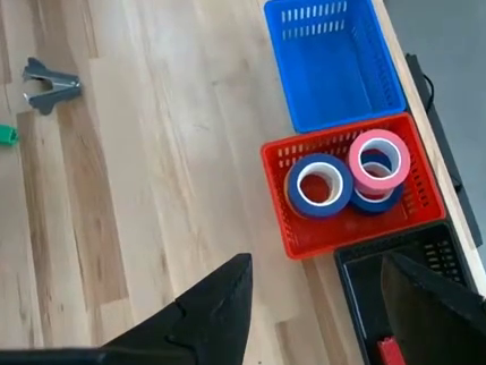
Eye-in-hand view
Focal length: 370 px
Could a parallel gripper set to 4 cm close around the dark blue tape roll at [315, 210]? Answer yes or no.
No
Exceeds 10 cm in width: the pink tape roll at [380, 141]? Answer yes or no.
No
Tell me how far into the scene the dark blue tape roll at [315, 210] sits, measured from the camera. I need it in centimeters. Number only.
34.3
